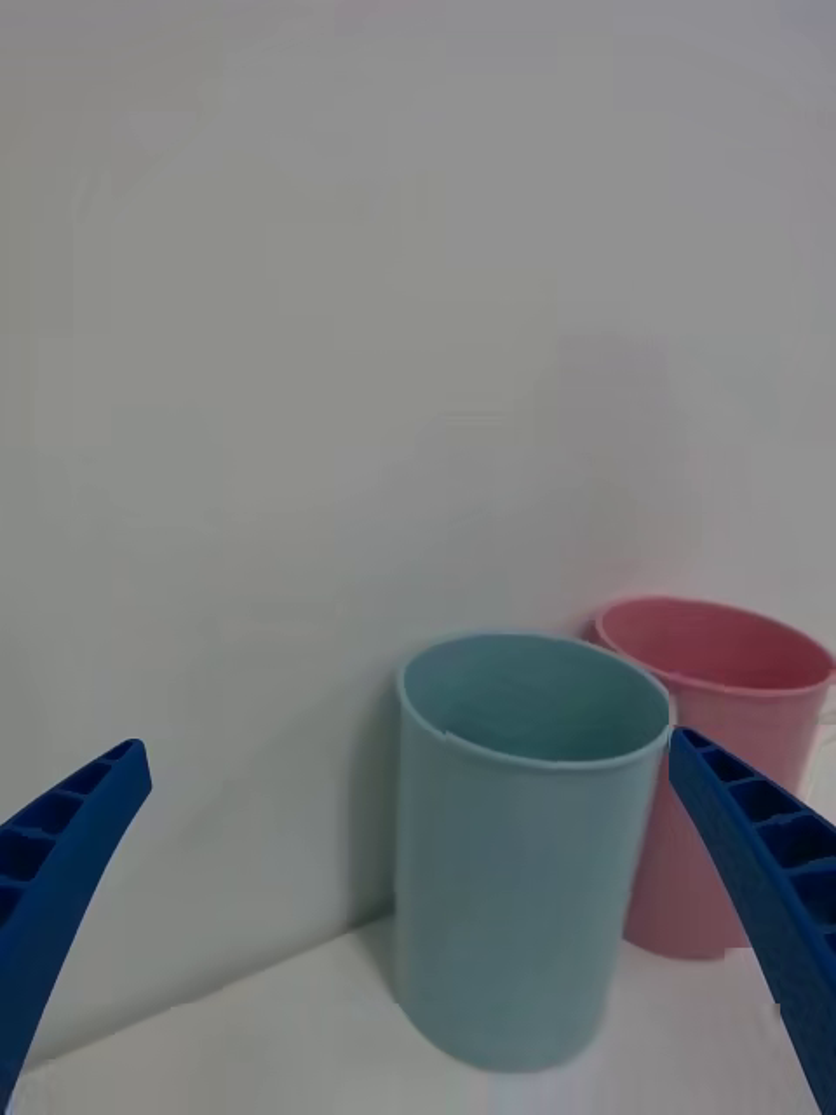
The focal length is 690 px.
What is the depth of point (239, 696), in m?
0.405
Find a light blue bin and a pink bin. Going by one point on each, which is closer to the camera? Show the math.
Light blue bin: pixel (523, 804), depth ≈ 35.2 cm
Pink bin: pixel (767, 694), depth ≈ 42.3 cm
Depths: 35.2 < 42.3
Answer: light blue bin
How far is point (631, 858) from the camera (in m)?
0.395
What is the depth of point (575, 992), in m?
0.403
